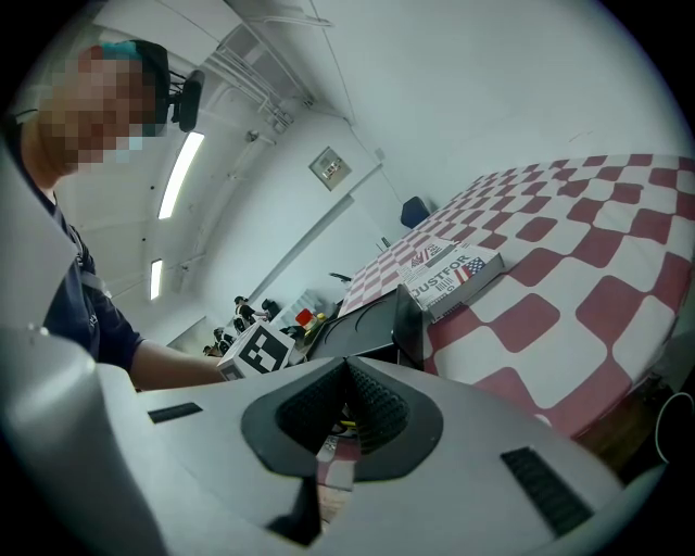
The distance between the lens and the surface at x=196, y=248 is 2.75 m.
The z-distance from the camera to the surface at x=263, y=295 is 3.47 m.
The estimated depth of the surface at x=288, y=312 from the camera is 2.42 m.
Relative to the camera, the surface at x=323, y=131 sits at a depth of 2.03 m.
